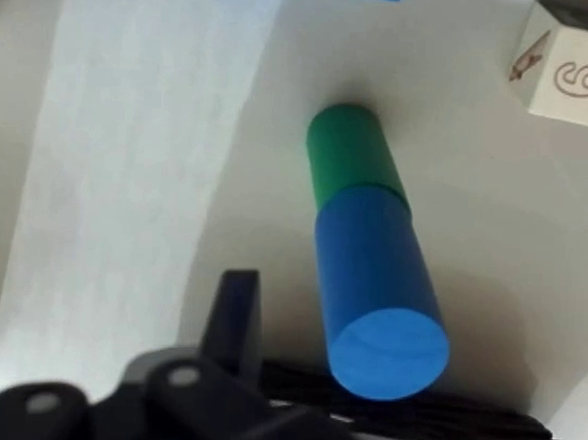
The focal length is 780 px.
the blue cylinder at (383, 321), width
Roughly 27 millimeters.

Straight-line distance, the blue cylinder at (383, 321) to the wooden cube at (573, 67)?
Roughly 118 millimeters.

